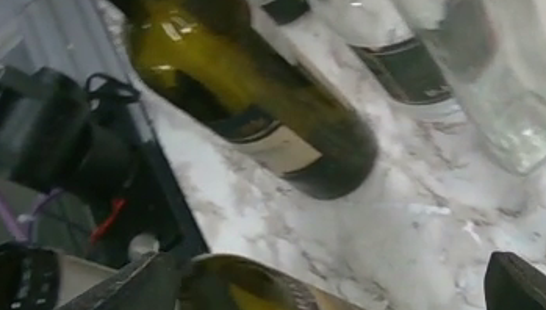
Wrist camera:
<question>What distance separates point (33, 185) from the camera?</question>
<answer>Roughly 0.526 meters from the viewpoint.</answer>
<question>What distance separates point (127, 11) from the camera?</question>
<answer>Roughly 0.347 meters from the viewpoint.</answer>
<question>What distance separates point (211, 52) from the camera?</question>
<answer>Roughly 0.361 meters from the viewpoint.</answer>
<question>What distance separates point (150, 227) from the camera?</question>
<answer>Roughly 0.585 meters from the viewpoint.</answer>
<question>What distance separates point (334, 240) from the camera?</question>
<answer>Roughly 0.495 meters from the viewpoint.</answer>
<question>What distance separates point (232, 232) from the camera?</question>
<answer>Roughly 0.545 meters from the viewpoint.</answer>
